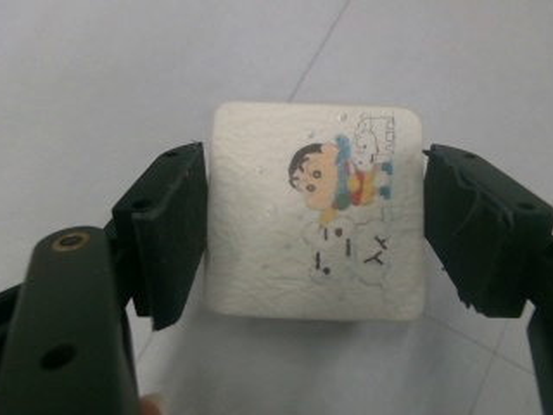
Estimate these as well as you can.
- the spot at pixel column 0, row 177 distance to camera: 12 centimeters
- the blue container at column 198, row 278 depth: not in frame
- white tissue pack in view: yes
